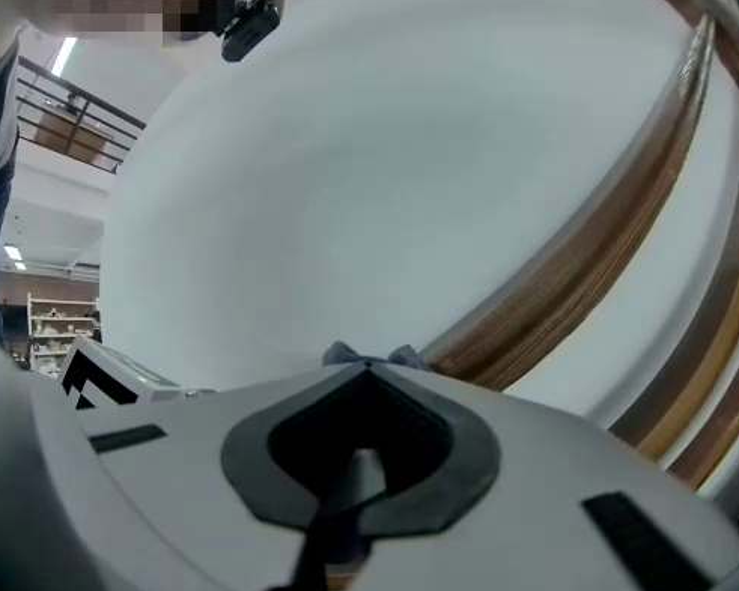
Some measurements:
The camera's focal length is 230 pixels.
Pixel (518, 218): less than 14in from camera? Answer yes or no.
yes

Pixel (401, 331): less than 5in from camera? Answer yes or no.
no

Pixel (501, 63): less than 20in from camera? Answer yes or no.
yes

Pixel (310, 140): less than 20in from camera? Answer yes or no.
yes

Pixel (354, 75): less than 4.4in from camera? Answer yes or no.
no

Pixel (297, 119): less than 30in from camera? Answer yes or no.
yes

